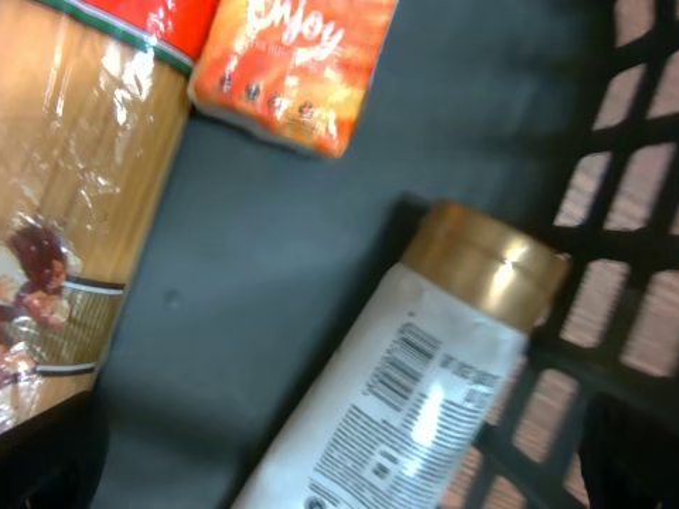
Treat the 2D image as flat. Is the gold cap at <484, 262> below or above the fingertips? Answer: Above.
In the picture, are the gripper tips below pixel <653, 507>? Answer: No.
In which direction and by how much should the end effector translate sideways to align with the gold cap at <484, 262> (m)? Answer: 0.044 metres right.
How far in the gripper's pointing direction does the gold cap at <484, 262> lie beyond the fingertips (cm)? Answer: 5.1 centimetres.
